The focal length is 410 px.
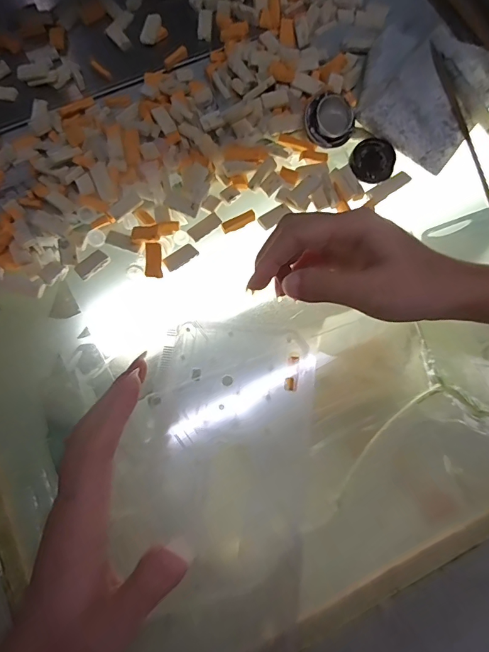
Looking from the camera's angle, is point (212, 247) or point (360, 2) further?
point (360, 2)

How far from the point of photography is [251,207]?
29.1 cm

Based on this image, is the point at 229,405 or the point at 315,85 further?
the point at 315,85

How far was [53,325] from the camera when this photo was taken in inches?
10.75

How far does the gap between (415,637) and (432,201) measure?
28.9 cm

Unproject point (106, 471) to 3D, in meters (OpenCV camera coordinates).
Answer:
(-0.060, 0.064, 0.180)

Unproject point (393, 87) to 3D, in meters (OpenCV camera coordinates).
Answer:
(0.107, -0.170, 0.296)

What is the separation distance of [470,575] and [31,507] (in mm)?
251

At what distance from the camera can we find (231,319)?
0.269 meters

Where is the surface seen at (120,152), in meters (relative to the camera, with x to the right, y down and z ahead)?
(-0.084, -0.118, 0.287)

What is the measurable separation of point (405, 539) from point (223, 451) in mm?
115

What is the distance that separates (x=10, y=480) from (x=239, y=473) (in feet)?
0.444

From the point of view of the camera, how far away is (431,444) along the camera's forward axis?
0.809 ft

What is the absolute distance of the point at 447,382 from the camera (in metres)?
0.256

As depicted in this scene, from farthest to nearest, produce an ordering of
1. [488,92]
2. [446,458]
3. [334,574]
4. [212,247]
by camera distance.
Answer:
[488,92] → [212,247] → [446,458] → [334,574]

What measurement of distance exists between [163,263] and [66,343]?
0.081 meters

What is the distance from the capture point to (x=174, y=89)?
0.999 ft

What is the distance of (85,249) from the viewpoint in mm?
284

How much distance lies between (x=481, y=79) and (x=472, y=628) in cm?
37.0

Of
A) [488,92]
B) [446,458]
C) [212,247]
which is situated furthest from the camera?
[488,92]

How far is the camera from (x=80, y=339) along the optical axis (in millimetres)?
272

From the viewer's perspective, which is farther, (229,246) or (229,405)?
(229,246)

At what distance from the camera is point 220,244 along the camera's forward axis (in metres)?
0.285
